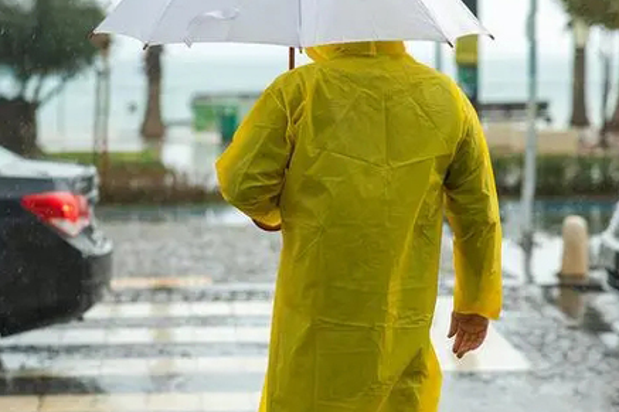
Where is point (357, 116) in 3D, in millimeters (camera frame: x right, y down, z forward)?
(121, -224, 3912)

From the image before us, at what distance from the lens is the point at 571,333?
944 centimetres

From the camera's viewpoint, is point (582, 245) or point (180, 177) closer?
point (582, 245)

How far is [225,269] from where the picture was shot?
12040 millimetres

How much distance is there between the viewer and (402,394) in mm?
4017

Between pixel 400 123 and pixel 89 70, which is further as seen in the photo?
pixel 89 70

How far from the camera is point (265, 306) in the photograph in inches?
412

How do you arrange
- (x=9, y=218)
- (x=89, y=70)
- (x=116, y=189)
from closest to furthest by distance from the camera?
(x=9, y=218), (x=116, y=189), (x=89, y=70)

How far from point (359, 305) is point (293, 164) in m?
0.39

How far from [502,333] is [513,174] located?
28.5 feet

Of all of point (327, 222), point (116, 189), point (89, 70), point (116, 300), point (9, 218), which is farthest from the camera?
point (89, 70)

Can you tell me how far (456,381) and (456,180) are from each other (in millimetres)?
4111

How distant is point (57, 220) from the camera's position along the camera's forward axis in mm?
8114

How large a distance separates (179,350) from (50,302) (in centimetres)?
114

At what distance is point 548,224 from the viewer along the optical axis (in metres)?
15.2

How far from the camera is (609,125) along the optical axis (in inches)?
1303

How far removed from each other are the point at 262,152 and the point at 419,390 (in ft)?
2.45

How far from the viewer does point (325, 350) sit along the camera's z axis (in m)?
3.93

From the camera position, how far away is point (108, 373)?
8.30 m

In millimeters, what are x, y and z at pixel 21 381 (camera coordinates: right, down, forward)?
(-1497, 915, 8074)

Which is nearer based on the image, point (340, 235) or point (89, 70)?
point (340, 235)

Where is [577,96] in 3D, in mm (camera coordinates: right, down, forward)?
(5774, -2353, 33617)

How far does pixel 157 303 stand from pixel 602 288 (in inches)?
124
